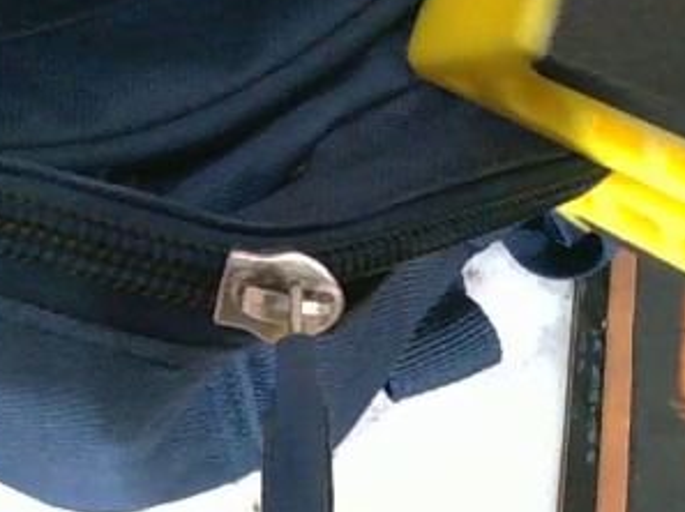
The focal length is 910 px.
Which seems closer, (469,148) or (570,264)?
(469,148)

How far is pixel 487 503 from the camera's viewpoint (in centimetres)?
20.6

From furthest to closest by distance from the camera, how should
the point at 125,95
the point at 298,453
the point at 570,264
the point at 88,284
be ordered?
1. the point at 570,264
2. the point at 125,95
3. the point at 88,284
4. the point at 298,453

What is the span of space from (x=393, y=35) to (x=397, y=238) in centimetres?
4.4

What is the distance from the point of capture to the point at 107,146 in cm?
13.6

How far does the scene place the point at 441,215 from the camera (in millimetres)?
116

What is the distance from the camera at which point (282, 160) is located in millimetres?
139

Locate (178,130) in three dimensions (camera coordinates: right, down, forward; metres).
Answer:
(-0.025, -0.019, 0.137)

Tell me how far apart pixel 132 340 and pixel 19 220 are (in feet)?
0.069

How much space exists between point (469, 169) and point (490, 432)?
104 millimetres

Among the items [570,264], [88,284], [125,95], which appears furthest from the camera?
[570,264]

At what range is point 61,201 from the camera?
99mm

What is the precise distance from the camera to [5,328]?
0.107 metres

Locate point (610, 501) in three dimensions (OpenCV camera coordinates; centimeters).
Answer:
(6.1, 5.6, 20.8)

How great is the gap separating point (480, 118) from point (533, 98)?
0.014 m

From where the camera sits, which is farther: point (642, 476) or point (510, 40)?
point (642, 476)

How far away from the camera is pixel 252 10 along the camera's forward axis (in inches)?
5.53

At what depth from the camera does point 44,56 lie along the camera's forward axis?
0.134 metres

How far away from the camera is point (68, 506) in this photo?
144 millimetres

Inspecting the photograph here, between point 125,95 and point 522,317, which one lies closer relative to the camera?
point 125,95

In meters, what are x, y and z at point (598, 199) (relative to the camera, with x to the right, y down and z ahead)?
(0.038, -0.008, 0.137)

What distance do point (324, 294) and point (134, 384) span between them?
0.032 meters
